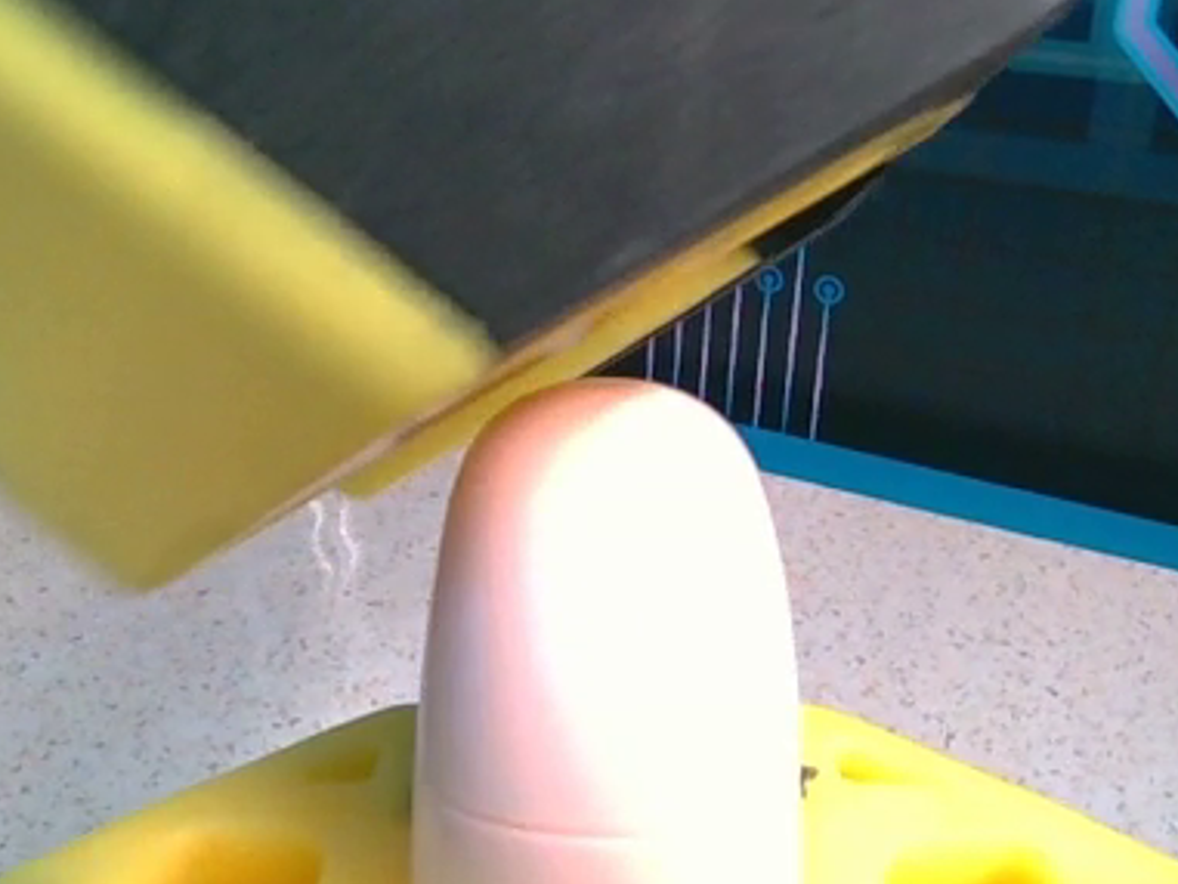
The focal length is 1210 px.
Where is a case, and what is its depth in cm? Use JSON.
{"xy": [604, 681], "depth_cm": 5.7}
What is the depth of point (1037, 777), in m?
0.456
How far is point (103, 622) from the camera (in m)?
0.532
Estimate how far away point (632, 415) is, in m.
0.068
